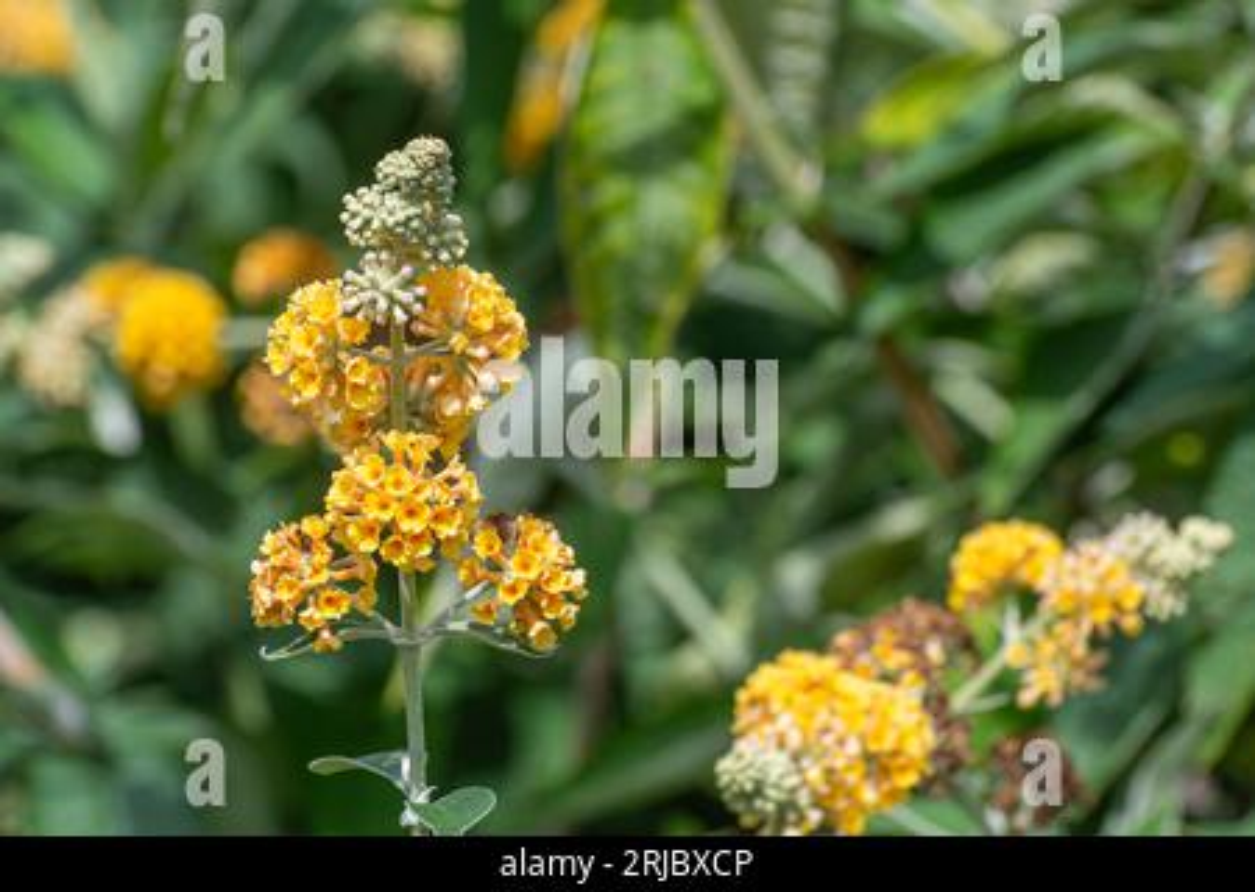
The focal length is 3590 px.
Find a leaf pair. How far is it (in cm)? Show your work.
Location: (416, 812)
Edge pixels: (316, 759), (483, 818)
Size in pixels = √((483 − 316)² + (818 − 759)²) = 177 px
Real size ≈ 2.9 cm
Distance from the camera = focal length × real size ÷ size in pixels = 3590 × 2.9 ÷ 177 = 58.8 cm
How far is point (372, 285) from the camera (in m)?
0.586
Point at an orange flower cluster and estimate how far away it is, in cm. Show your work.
Location: (464, 347)
Edge pixels: (450, 439), (475, 271)
Size in pixels = √((475 − 450)² + (439 − 271)²) = 170 px
Real size ≈ 2.8 cm
Distance from the camera = focal length × real size ÷ size in pixels = 3590 × 2.8 ÷ 170 = 59.1 cm
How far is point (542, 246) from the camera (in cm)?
95.2
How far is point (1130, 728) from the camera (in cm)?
80.9
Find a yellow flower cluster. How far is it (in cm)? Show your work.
Location: (419, 405)
Edge pixels: (363, 188), (475, 634)
Size in pixels = √((475 − 363)² + (634 − 188)²) = 460 px
Real size ≈ 7.5 cm
Distance from the camera = focal length × real size ÷ size in pixels = 3590 × 7.5 ÷ 460 = 58.5 cm
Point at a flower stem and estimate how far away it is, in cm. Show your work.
Location: (411, 606)
Edge pixels: (394, 321), (416, 834)
Size in pixels = √((416 − 394)² + (834 − 321)²) = 513 px
Real size ≈ 8.6 cm
Distance from the camera = focal length × real size ÷ size in pixels = 3590 × 8.6 ÷ 513 = 60.2 cm
